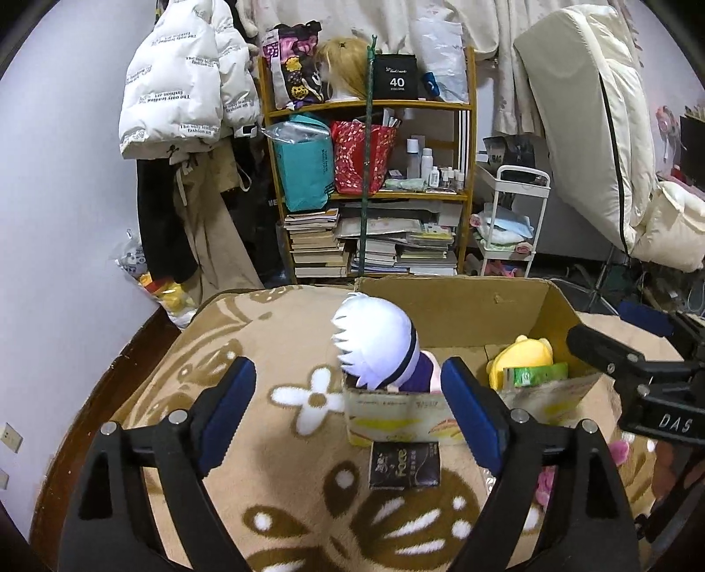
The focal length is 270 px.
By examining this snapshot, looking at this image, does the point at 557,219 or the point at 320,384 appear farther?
the point at 557,219

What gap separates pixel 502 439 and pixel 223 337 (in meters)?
0.40

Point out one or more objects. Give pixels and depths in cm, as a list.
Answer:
- box (463, 304): 29.3 cm
- doll (375, 350): 17.1 cm

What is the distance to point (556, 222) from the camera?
1042 mm

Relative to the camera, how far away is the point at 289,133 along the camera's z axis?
28.87 inches

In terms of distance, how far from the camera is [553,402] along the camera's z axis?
0.17 m

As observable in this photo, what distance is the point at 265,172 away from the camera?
0.99 metres

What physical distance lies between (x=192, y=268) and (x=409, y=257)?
0.82m

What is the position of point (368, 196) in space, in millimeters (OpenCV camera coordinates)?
(64, -306, 879)

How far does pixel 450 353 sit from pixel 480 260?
797 millimetres

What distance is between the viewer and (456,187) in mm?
876

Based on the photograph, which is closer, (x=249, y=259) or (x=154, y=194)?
(x=154, y=194)

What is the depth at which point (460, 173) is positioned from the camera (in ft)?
2.77

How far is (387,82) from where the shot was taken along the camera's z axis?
26.18 inches

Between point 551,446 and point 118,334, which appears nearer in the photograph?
point 551,446

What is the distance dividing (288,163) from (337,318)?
75.1 cm

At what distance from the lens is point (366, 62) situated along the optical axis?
638 mm

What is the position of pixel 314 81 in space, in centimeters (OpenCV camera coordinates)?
(-11.6, -68.9, 71.2)
